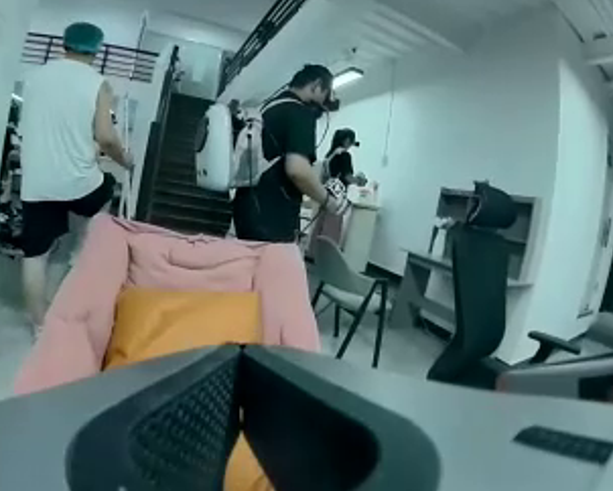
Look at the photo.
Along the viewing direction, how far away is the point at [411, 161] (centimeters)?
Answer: Roughly 313.7cm from the viewpoint.
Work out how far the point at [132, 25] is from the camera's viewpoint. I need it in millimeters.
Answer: The camera is 4651mm from the point at [132, 25].
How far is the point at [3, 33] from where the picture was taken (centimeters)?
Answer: That's 91.4cm.
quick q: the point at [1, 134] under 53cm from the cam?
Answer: no
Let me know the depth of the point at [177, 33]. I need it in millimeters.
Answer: Looks like 5068mm.
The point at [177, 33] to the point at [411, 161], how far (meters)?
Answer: 5.496m or so.
